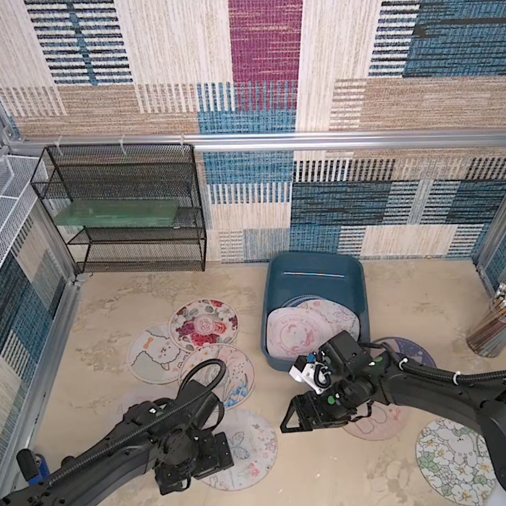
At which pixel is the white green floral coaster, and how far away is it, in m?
(437, 450), 0.891 m
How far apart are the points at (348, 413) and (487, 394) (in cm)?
29.6
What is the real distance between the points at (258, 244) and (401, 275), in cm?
41.2
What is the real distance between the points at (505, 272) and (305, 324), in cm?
57.9
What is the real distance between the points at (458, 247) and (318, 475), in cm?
78.3
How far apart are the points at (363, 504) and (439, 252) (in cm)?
76.7
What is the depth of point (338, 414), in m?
0.784
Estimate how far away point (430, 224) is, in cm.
118.3
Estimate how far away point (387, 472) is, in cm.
86.5
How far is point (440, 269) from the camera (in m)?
1.239
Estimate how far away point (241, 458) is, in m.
0.883
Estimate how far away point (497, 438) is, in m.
0.479
